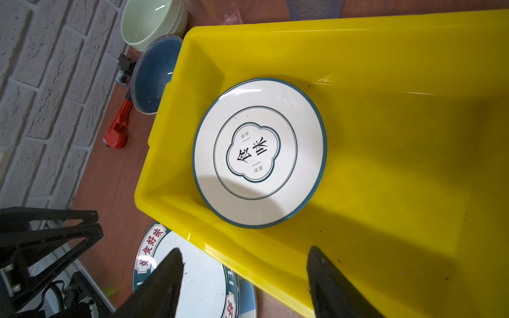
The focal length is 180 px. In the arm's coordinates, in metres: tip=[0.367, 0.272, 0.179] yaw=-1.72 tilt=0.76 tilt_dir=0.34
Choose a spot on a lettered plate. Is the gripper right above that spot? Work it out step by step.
Lettered plate: pixel (260, 147)
Spot straight below the gripper: (287, 220)
Error right in the image ≈ -0.039 m
Error up in the image ≈ 0.091 m
Image right, in the arm's axes = (cos(yaw), sin(yaw)) = (cos(-1.72), sin(-1.72)) = (-0.149, -0.989)
Image up, in the arm's axes = (-sin(yaw), cos(yaw)) = (0.989, -0.149)
Move = error right × image right + error up × image up = -0.039 × (-0.149, -0.989) + 0.091 × (0.989, -0.149) = (0.096, 0.025) m
Goal = tip + move = (0.367, 0.272) + (0.096, 0.025) = (0.463, 0.297) m
Distance to move = √(0.096² + 0.025²) = 0.099 m
Lined up (within 0.02 m)? 0.099 ≥ 0.02, so no
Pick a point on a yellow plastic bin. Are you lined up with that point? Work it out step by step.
Yellow plastic bin: pixel (403, 81)
Spot straight below the gripper: (287, 220)
Error right in the image ≈ 0.134 m
Error up in the image ≈ 0.145 m
Image right, in the arm's axes = (cos(yaw), sin(yaw)) = (cos(-1.72), sin(-1.72)) = (-0.149, -0.989)
Image up, in the arm's axes = (-sin(yaw), cos(yaw)) = (0.989, -0.149)
Move = error right × image right + error up × image up = 0.134 × (-0.149, -0.989) + 0.145 × (0.989, -0.149) = (0.123, -0.154) m
Goal = tip + move = (0.367, 0.272) + (0.123, -0.154) = (0.490, 0.118) m
Distance to move = √(0.123² + (-0.154)²) = 0.197 m
Lined up (within 0.02 m)? 0.197 ≥ 0.02, so no
